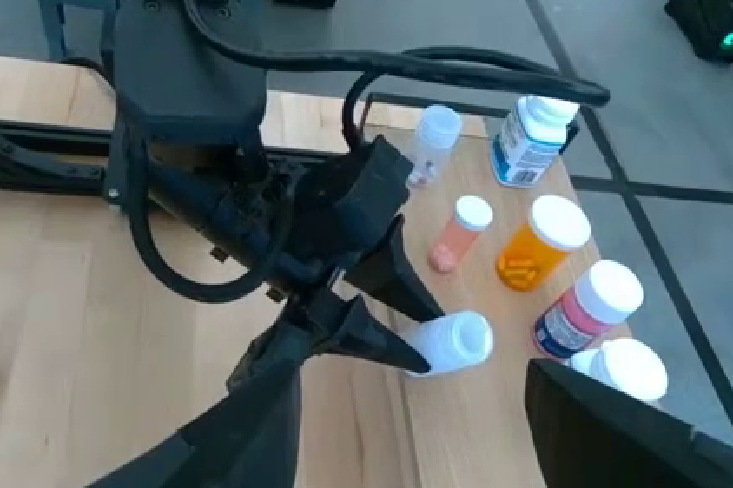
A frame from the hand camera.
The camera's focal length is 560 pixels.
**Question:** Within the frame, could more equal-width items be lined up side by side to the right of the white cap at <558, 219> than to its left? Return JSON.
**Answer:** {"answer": "no"}

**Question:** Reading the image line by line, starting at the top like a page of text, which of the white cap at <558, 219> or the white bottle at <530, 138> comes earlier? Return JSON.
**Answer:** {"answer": "the white bottle"}

